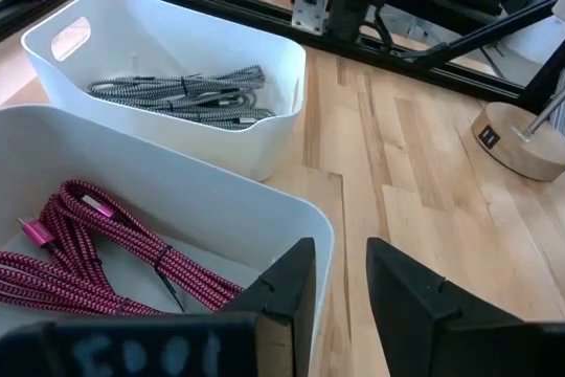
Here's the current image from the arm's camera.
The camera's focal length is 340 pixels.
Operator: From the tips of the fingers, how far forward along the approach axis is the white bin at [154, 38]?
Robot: Approx. 28.2 centimetres.
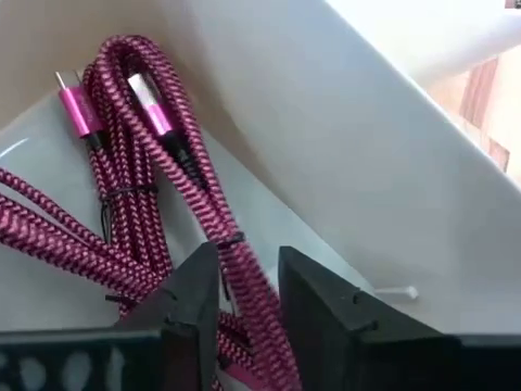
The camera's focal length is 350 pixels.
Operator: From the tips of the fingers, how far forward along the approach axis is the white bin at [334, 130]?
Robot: Approx. 1.7 centimetres.
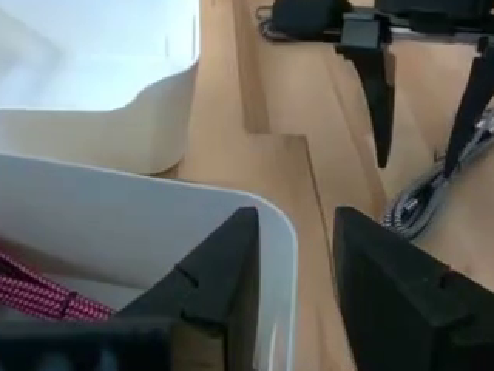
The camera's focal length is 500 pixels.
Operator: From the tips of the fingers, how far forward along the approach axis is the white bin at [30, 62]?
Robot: Approx. 28.1 centimetres.
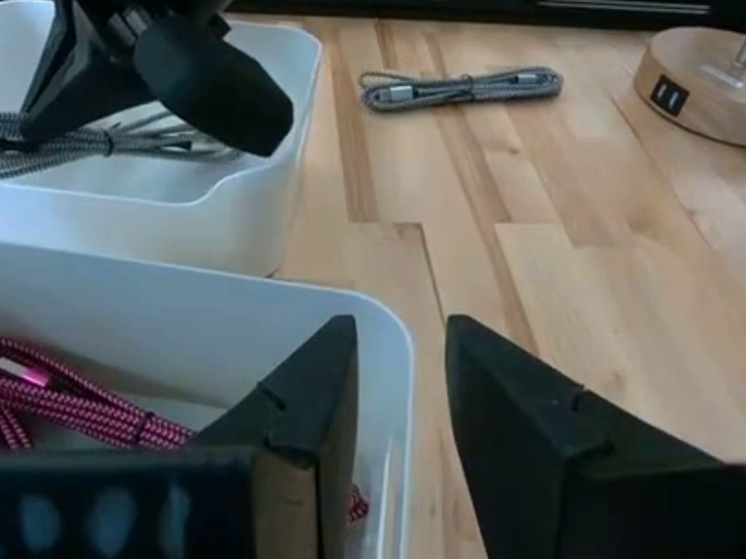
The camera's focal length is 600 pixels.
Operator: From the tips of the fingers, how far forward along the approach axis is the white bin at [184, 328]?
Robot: Approx. 10.6 centimetres.
